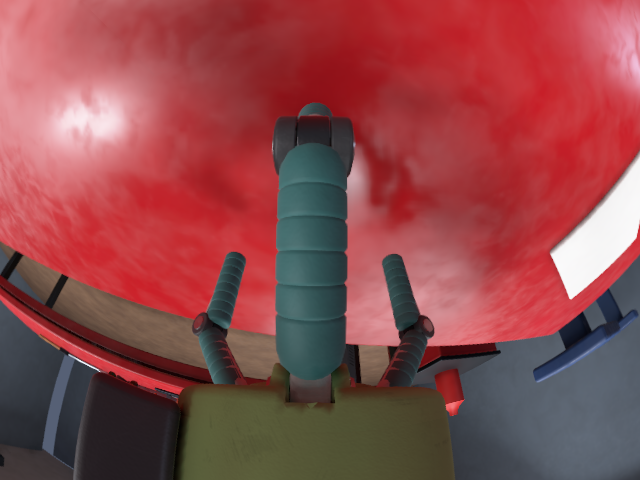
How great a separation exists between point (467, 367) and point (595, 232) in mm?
1709

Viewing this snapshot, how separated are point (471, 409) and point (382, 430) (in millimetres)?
4875

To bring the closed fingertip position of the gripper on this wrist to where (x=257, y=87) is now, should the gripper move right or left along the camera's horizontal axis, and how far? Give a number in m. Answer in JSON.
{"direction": "left", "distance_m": 0.031}

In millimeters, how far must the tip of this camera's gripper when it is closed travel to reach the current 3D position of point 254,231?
71

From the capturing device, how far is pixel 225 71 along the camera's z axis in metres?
0.10

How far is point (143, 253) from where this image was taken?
0.669ft

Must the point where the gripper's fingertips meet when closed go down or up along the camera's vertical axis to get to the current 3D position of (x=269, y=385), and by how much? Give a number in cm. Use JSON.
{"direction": "down", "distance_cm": 3.7}

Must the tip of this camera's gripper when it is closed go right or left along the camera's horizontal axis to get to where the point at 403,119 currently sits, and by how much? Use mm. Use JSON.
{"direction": "right", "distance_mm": 51}

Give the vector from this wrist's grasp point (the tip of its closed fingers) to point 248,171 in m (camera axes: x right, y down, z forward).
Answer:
(-0.043, -0.035, 0.016)

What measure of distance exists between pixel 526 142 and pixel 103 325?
4807mm

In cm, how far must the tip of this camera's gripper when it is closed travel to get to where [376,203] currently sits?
5.7

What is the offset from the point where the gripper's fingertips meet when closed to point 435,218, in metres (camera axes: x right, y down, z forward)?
(0.093, -0.008, 0.043)

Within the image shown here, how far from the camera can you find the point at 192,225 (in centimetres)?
18.0

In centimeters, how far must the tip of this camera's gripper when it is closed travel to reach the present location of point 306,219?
9.2

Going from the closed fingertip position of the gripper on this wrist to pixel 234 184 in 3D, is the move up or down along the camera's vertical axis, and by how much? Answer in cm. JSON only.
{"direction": "up", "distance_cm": 2.8}

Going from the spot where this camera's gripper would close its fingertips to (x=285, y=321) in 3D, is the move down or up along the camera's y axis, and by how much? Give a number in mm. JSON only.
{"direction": "down", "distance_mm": 23}

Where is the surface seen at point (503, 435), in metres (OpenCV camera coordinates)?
(2.790, 2.973, 2.105)

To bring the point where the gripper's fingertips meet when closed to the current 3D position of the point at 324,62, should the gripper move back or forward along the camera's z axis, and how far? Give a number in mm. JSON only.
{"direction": "back", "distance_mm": 30}

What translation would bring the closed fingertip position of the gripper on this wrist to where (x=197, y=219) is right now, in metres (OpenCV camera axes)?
(-0.093, -0.007, 0.043)

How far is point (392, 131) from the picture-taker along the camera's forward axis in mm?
130
